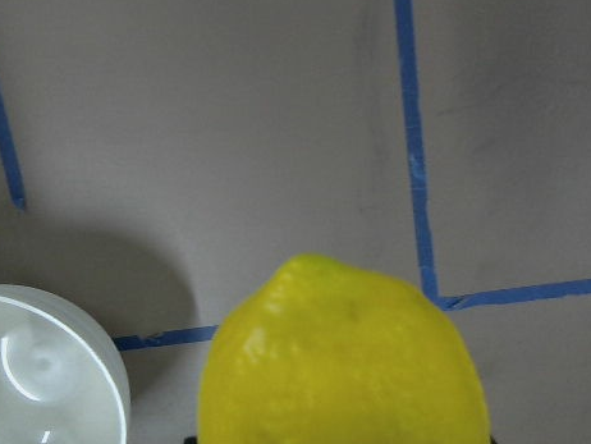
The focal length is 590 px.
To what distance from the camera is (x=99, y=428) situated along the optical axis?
0.382 metres

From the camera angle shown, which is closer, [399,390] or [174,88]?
[399,390]

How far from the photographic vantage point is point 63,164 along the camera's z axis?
0.361 metres

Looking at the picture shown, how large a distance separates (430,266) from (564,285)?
86 millimetres

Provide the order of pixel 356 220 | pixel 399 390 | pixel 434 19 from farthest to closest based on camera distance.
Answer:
1. pixel 356 220
2. pixel 434 19
3. pixel 399 390

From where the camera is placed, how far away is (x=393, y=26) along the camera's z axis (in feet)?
1.111

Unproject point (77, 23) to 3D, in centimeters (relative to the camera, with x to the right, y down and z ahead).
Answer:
(-12.4, -11.3, 34.2)

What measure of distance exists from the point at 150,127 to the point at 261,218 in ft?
0.280

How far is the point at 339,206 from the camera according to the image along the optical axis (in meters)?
0.363

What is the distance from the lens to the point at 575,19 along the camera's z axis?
0.336 meters

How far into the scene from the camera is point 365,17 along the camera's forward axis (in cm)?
33.8

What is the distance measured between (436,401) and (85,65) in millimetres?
302

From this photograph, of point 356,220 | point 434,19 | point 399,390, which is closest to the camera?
point 399,390

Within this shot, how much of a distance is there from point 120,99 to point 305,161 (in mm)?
114

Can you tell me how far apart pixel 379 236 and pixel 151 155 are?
147 millimetres

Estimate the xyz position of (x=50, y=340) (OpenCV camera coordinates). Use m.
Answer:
(-0.160, 0.078, 0.385)

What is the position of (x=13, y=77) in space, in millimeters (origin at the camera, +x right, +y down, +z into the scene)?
(-165, -84, 350)

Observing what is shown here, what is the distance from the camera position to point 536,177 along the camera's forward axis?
0.356 m

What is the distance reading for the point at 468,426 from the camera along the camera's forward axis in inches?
4.80

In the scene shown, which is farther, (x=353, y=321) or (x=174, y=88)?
(x=174, y=88)

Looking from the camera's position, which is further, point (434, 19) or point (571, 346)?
point (571, 346)

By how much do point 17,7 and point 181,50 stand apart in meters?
0.095

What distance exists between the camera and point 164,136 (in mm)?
355
